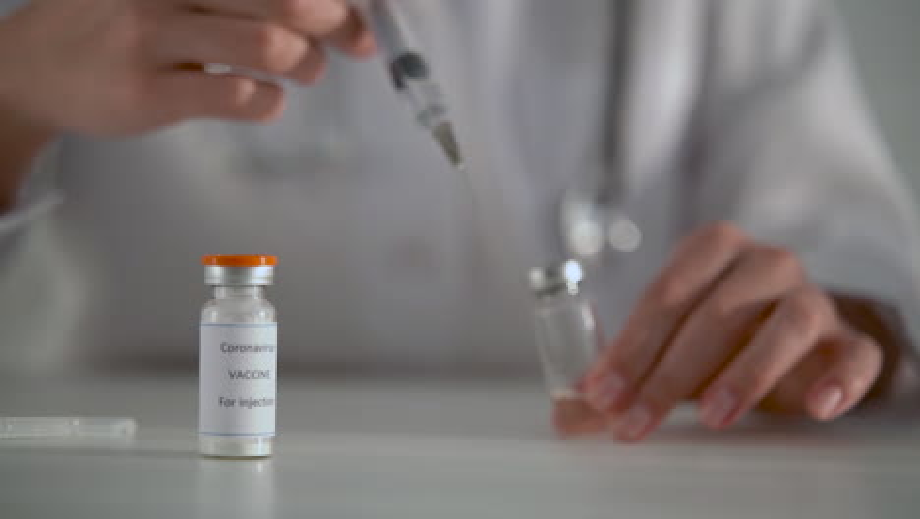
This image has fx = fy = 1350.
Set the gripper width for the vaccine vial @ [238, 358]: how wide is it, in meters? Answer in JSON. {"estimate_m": 0.019}
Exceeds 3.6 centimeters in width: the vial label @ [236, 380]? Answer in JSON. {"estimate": false}
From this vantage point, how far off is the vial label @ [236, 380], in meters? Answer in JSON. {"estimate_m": 0.334}
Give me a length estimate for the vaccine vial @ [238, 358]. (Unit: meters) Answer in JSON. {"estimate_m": 0.050}
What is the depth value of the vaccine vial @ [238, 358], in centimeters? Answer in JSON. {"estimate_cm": 33.5}
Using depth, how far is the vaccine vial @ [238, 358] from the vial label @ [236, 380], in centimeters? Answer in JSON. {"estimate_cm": 0.5}
